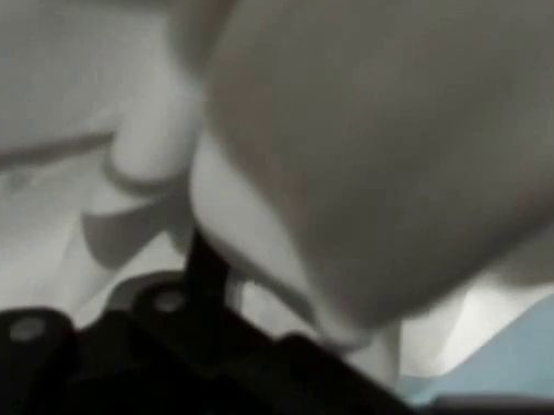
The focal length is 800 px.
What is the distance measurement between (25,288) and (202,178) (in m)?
0.056

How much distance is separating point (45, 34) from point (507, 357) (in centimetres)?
16.9

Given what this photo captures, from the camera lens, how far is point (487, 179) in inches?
4.51

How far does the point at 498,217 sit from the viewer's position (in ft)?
0.381

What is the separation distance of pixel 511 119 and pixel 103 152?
8.5 cm

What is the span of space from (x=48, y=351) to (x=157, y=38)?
0.227ft

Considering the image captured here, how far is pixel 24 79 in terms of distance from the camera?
14.9 centimetres

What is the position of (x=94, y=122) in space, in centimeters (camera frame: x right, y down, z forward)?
(-3.6, -1.7, 15.9)

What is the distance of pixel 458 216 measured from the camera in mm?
117

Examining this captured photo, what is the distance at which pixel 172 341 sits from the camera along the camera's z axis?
10.9cm

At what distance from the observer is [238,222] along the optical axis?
130 mm

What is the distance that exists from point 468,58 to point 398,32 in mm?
11

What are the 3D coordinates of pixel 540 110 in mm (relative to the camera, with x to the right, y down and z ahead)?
(37, -14, 110)

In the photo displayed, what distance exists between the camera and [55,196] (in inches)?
6.44

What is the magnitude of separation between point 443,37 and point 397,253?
33 mm

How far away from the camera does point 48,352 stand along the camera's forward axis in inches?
4.15

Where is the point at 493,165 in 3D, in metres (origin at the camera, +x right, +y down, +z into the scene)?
(0.031, -0.006, 0.114)

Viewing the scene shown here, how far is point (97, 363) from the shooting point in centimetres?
11.4
